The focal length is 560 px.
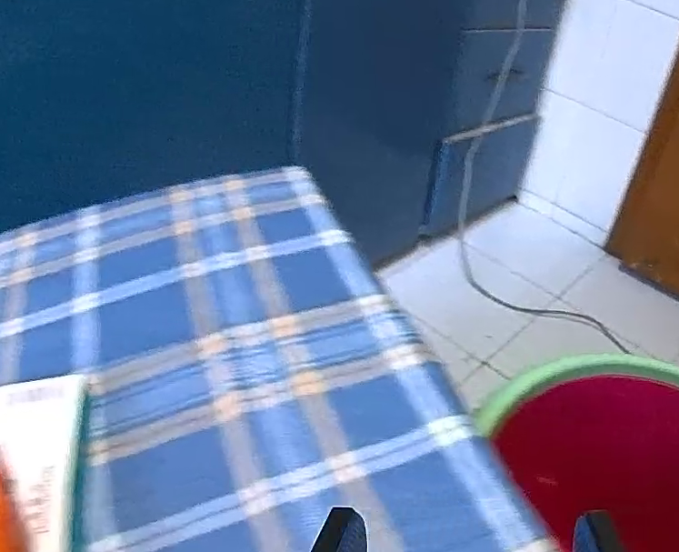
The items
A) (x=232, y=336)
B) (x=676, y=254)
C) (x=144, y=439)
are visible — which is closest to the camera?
(x=144, y=439)

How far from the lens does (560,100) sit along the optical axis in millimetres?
1277

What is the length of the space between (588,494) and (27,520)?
1.185ft

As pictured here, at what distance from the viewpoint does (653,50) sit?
1.057 m

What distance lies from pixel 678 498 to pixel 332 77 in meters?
0.721

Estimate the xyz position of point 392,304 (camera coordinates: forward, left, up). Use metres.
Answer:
(0.300, -0.028, -0.015)

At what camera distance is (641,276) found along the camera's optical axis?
4.128ft

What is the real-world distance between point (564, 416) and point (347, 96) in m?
0.678

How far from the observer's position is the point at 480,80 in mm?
1089

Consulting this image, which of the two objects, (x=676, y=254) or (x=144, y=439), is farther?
(x=676, y=254)

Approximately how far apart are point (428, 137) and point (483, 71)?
0.614ft

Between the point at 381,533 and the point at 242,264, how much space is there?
7.14 inches

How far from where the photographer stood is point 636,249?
3.996 ft

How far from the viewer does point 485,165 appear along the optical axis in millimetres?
1272

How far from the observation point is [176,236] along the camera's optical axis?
34.8cm

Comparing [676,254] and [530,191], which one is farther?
[530,191]

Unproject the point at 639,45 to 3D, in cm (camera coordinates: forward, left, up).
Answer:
(107.4, -63.5, 55.7)

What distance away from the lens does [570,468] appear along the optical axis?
33.8cm

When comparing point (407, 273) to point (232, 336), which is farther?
point (407, 273)

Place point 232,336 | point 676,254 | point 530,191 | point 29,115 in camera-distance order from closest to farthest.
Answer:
1. point 232,336
2. point 29,115
3. point 676,254
4. point 530,191

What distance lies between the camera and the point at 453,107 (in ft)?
3.524

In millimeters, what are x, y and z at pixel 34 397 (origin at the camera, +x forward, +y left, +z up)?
(222, 140, -46)

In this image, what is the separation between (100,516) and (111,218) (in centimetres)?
22.1
